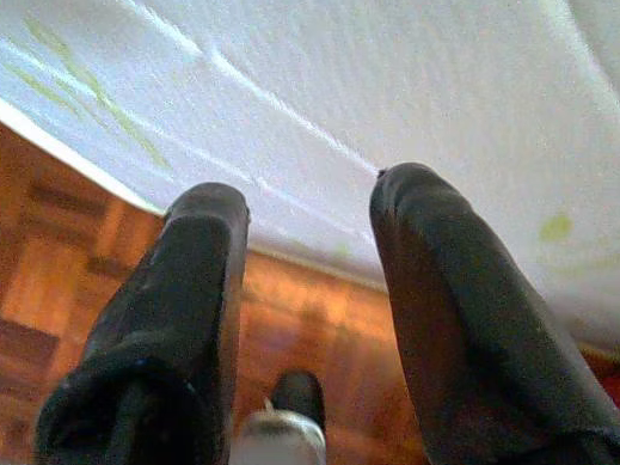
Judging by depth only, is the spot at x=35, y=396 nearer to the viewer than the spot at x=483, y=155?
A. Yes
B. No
B. No
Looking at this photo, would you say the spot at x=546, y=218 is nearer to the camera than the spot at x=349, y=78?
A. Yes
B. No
B. No
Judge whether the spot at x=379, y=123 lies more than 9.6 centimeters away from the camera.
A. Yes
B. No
A. Yes
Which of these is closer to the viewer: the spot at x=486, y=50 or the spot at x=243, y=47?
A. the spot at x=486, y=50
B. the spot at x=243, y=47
A. the spot at x=486, y=50
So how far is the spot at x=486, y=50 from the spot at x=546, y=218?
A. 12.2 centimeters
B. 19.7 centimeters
A. 12.2 centimeters
